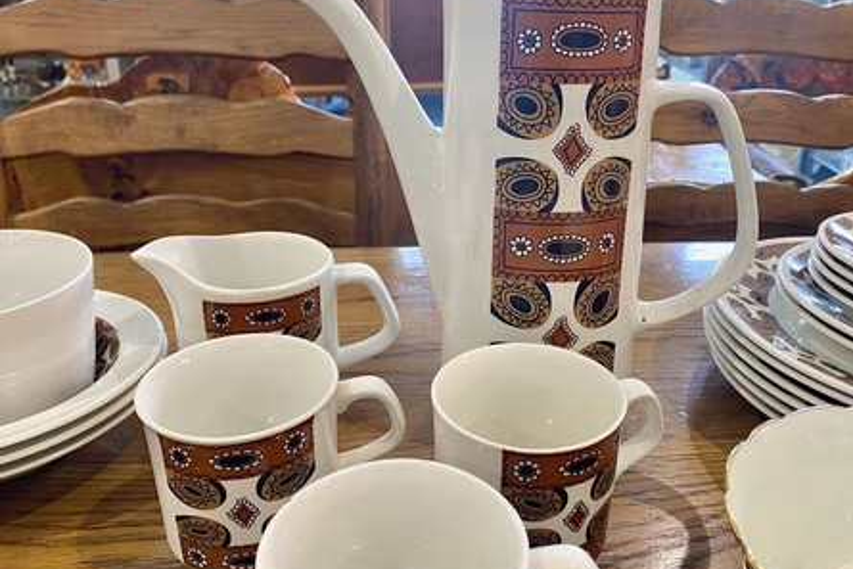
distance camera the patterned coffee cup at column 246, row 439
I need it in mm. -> 401 millimetres
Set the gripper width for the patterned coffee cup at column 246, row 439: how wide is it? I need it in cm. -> 6.9 centimetres
